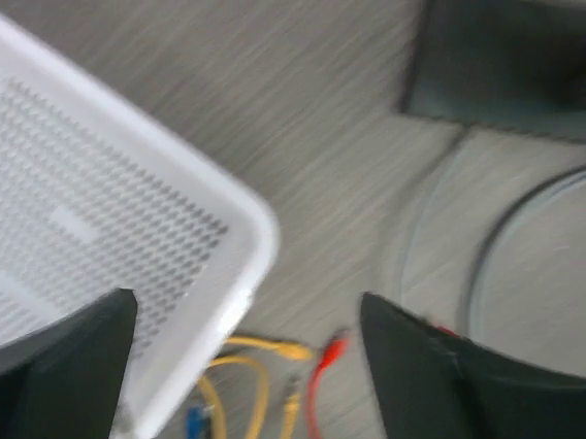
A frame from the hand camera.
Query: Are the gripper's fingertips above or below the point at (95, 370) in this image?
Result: In the image, the gripper's fingertips are above the point at (95, 370).
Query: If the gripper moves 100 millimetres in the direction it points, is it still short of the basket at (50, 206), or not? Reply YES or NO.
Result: YES
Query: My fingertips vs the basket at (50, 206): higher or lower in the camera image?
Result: The fingertips are lower in the camera image.
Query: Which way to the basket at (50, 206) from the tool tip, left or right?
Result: My answer: left.
